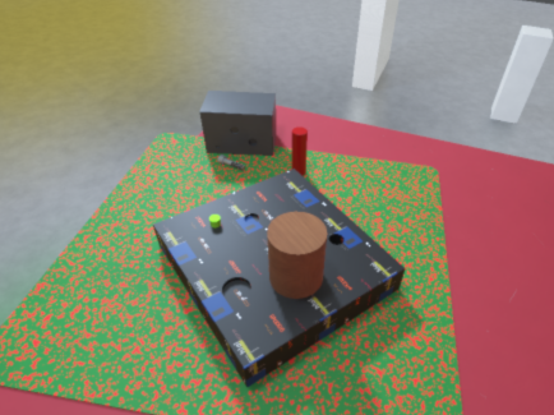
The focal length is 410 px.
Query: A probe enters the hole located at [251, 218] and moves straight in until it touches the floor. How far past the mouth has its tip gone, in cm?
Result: 0.3
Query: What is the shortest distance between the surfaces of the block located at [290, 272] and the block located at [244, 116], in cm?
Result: 8.0
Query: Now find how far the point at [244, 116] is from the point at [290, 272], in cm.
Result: 27.9
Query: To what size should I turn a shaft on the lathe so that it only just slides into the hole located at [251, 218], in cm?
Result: 1.6
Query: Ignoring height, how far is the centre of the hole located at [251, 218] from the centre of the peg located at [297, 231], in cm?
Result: 9.3
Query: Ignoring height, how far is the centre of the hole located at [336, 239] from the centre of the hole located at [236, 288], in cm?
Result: 11.6
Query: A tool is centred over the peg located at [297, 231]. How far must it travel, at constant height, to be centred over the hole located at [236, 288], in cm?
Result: 5.7
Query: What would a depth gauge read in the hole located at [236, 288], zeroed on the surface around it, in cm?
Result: 0.5
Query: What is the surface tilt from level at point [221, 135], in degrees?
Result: 90
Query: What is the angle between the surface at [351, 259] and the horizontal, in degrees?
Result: 0
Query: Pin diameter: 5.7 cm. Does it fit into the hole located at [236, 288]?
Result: No
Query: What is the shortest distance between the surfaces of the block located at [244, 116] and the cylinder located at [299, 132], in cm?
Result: 4.3
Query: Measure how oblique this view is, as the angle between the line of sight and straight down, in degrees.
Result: 48
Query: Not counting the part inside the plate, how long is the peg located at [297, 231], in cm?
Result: 6.0
